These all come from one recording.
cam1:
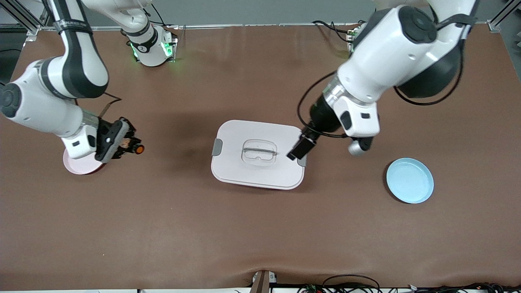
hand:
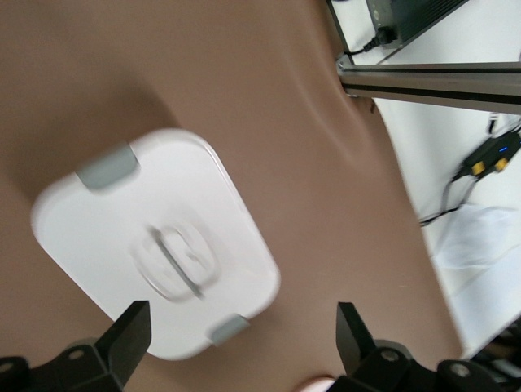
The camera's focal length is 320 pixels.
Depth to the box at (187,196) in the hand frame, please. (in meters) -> 0.406 m
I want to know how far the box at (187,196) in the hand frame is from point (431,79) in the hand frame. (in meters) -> 0.338 m
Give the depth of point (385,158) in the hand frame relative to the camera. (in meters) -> 0.698 m
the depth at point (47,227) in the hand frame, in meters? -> 0.360 m
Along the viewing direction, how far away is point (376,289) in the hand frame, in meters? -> 0.840 m
